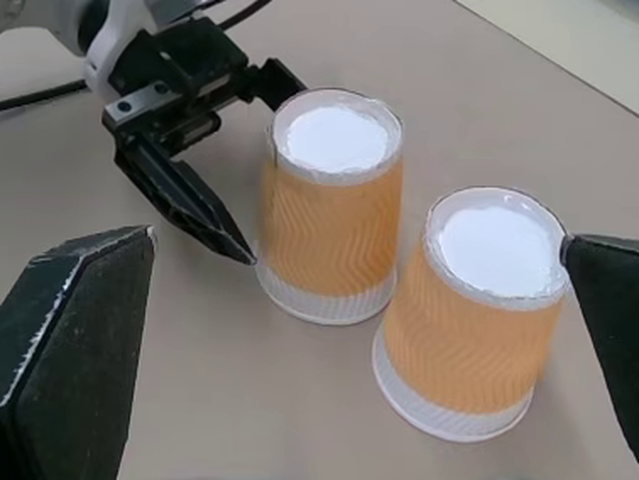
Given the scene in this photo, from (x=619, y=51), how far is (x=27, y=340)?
472mm

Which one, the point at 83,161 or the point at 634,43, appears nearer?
the point at 83,161

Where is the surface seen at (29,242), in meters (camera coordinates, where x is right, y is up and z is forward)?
(-0.138, -0.001, 0.315)

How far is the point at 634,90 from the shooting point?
422 mm

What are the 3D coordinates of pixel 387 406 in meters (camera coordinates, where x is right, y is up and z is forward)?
(0.027, -0.067, 0.273)

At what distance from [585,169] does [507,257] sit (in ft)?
0.567

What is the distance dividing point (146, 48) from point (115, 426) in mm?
240

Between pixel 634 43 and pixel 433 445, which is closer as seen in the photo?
pixel 433 445

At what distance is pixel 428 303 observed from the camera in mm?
236

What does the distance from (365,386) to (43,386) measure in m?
0.226

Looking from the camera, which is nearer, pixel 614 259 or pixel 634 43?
pixel 614 259

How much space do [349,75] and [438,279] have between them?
22.1 centimetres

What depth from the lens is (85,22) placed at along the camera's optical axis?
305mm

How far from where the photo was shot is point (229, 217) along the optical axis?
280 millimetres

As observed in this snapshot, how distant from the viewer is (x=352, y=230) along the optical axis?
0.273m

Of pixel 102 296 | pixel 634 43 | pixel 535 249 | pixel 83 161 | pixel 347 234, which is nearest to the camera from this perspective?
pixel 102 296

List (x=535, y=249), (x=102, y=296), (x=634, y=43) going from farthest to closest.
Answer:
(x=634, y=43) > (x=535, y=249) > (x=102, y=296)

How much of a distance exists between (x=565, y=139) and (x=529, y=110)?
0.099 ft

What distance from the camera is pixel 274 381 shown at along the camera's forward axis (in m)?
0.278

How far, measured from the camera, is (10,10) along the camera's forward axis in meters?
0.300

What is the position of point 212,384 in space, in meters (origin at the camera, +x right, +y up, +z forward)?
(-0.044, -0.058, 0.274)

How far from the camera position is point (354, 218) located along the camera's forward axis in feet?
0.883

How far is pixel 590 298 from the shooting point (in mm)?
95
